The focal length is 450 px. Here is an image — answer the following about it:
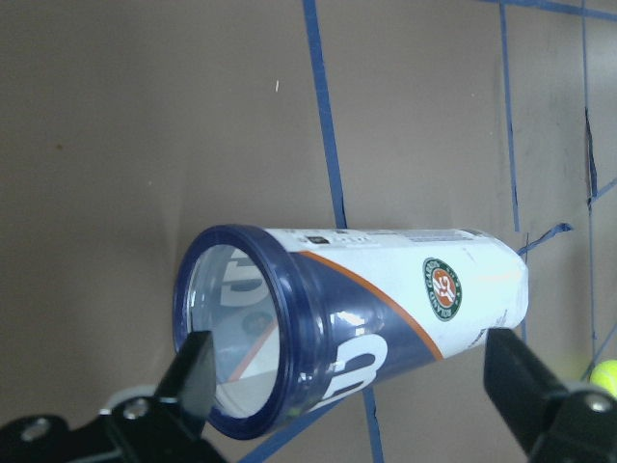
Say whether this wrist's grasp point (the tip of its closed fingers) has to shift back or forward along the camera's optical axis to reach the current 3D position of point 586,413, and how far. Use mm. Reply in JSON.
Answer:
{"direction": "back", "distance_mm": 64}

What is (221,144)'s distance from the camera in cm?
21.0

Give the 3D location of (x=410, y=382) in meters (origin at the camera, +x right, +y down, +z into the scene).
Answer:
(0.068, 0.111, 0.328)

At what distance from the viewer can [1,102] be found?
15.1 cm

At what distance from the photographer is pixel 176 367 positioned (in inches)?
4.75

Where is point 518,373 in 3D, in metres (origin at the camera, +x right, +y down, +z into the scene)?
(0.053, 0.038, 0.119)

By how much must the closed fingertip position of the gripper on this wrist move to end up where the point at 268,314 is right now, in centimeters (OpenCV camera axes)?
(-3.2, -0.2, 3.7)

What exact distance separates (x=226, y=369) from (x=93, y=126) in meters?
0.108

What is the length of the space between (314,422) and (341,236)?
0.132m

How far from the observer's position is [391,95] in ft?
0.973

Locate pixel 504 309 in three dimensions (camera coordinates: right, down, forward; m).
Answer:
(0.105, 0.044, 0.252)

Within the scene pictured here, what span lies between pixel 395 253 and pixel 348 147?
3.69 inches

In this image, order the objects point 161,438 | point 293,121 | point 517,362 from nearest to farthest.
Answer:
point 161,438 < point 517,362 < point 293,121

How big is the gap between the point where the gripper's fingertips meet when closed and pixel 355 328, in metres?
0.007

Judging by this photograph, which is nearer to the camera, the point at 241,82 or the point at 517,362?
the point at 517,362

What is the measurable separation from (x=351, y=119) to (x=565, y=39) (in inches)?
15.18

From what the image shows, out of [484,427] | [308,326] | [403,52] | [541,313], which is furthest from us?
[541,313]

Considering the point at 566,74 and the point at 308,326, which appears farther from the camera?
the point at 566,74

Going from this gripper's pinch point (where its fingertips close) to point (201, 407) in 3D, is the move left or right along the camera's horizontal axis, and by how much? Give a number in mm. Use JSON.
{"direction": "left", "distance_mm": 45}

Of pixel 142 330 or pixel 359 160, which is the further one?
pixel 359 160

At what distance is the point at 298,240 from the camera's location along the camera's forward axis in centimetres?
16.8

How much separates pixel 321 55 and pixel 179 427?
213 mm

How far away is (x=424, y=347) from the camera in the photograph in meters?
0.200

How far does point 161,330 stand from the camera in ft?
0.638

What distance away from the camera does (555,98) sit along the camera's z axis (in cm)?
49.9

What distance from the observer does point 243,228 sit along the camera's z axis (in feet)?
0.545

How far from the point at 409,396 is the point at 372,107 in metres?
0.206
